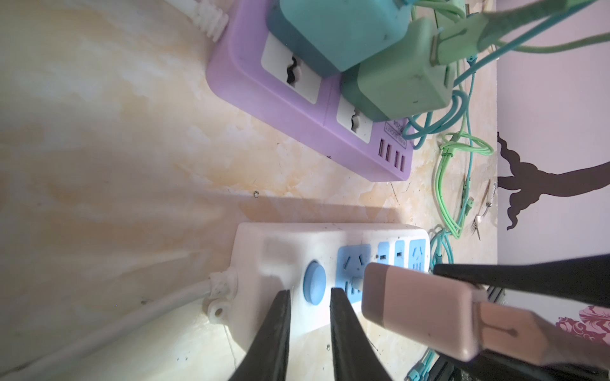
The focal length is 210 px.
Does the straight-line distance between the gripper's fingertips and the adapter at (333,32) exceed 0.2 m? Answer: no
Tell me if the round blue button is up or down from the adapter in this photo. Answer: down
